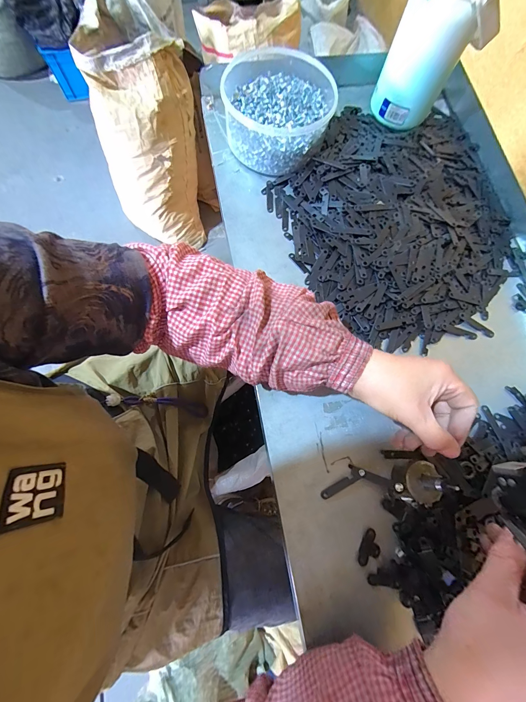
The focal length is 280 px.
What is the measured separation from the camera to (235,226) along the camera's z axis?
39.1 centimetres

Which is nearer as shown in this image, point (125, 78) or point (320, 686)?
point (320, 686)

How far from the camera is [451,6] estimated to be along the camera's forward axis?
0.338 metres

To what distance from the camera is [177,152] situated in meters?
1.030

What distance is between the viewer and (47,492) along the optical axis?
197mm

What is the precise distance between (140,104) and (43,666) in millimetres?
1229

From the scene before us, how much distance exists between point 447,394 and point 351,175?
1.040 ft

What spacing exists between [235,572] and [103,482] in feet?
1.033

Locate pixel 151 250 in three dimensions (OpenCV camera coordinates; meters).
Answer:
(-0.108, -0.096, 0.276)

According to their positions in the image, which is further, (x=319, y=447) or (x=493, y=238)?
(x=493, y=238)

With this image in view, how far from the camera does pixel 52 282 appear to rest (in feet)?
0.649

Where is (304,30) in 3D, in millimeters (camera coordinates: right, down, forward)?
(228, -1786, 1645)

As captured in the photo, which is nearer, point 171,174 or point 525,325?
point 525,325

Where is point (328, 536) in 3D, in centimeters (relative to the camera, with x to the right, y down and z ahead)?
(6.6, 18.9, 28.1)

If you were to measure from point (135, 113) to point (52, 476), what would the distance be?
1089 mm

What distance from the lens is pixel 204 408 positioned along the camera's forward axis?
0.530 meters

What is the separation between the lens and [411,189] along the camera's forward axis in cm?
38.9

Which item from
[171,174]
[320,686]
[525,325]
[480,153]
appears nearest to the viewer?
[320,686]

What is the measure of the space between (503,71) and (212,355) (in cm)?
166.7

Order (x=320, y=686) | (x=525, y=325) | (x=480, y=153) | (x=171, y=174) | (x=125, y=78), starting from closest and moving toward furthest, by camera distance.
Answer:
(x=320, y=686)
(x=525, y=325)
(x=480, y=153)
(x=125, y=78)
(x=171, y=174)

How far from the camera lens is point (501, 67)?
3.709 ft

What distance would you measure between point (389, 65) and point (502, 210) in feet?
0.841

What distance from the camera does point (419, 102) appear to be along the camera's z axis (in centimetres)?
42.5
